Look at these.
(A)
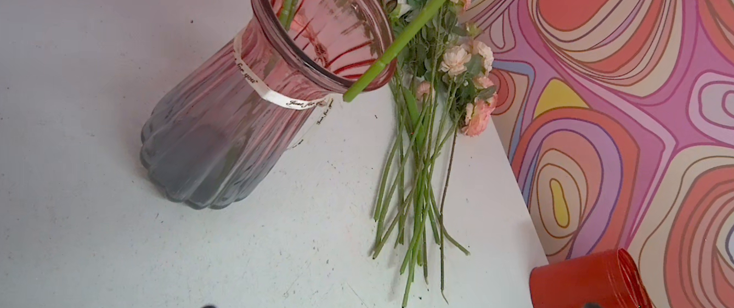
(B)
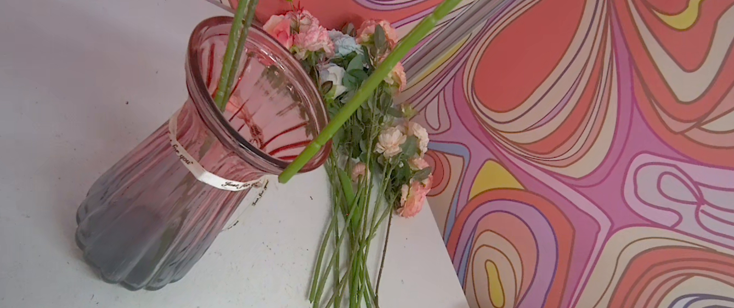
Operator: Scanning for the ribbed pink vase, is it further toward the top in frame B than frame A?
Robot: No.
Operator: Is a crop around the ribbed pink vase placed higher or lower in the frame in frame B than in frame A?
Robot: Lower.
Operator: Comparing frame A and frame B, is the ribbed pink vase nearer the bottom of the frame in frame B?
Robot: Yes.
